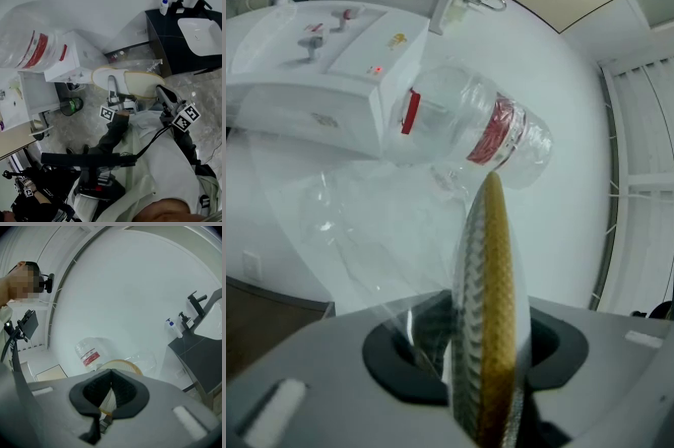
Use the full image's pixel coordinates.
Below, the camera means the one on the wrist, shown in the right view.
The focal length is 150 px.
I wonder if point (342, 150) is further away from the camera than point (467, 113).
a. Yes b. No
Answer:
a
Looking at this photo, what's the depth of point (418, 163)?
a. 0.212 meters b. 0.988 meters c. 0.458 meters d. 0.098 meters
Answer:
c
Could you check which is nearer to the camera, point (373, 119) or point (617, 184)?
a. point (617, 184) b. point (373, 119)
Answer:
b
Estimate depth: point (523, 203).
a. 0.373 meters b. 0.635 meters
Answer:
b
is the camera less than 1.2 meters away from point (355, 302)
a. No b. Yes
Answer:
b
